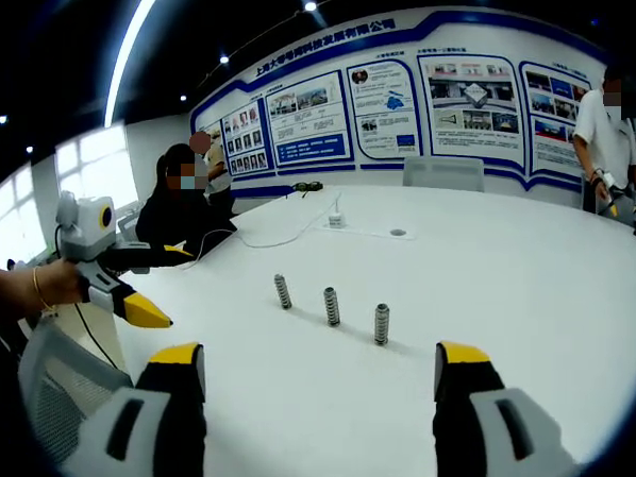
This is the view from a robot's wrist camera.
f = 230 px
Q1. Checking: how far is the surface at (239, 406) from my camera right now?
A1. 17.7cm

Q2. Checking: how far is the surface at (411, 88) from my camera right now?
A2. 163.0cm

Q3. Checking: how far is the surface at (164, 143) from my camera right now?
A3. 350.1cm

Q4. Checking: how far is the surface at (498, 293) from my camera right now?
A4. 26.0cm

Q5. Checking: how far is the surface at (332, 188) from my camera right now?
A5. 117.2cm

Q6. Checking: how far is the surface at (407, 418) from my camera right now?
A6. 14.4cm

